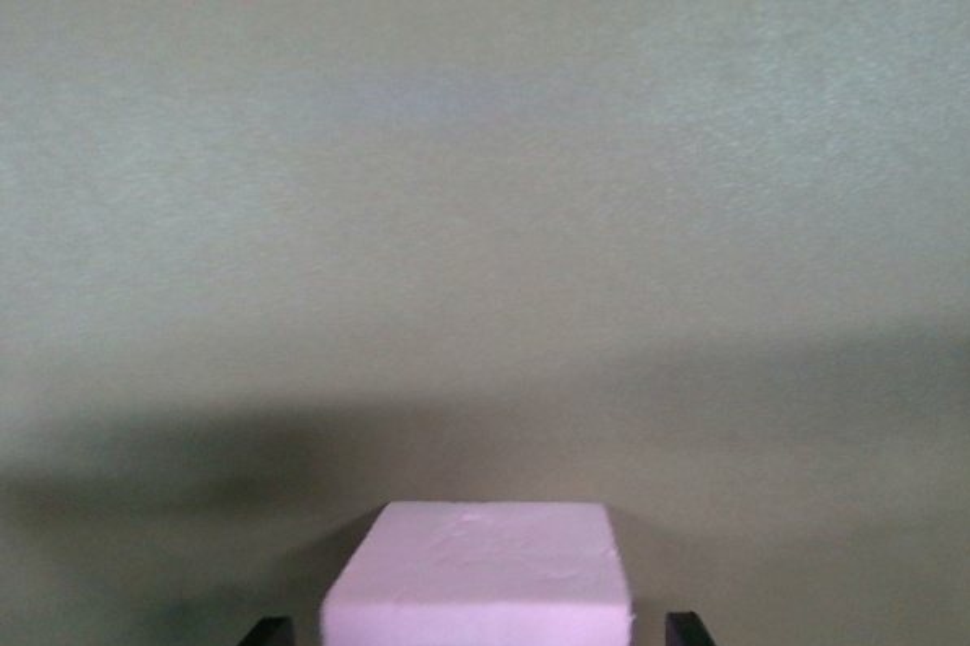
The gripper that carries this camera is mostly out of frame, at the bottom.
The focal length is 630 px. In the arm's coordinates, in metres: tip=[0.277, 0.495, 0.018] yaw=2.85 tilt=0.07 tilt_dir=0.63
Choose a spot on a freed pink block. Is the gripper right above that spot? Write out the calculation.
Freed pink block: pixel (476, 643)
Going straight down, the gripper lands at: (483, 622)
Offset right in the image ≈ 0.001 m
Offset up in the image ≈ 0.013 m (measured in the arm's xy plane; from this camera angle, the point appears below the landing spot)
Image right, in the arm's axes = (cos(yaw), sin(yaw)) = (cos(2.85), sin(2.85)) = (-0.958, 0.287)
Image up, in the arm's axes = (-sin(yaw), cos(yaw)) = (-0.287, -0.958)
Move = offset right × image right + offset up × image up = 0.001 × (-0.958, 0.287) + 0.013 × (-0.287, -0.958) = (-0.005, -0.012) m
New position = tip + move = (0.277, 0.495) + (-0.005, -0.012) = (0.272, 0.483) m
Length of the move = √((-0.005)² + (-0.012)²) = 0.013 m
Lined up (within 0.02 m)? 0.013 < 0.02, so yes
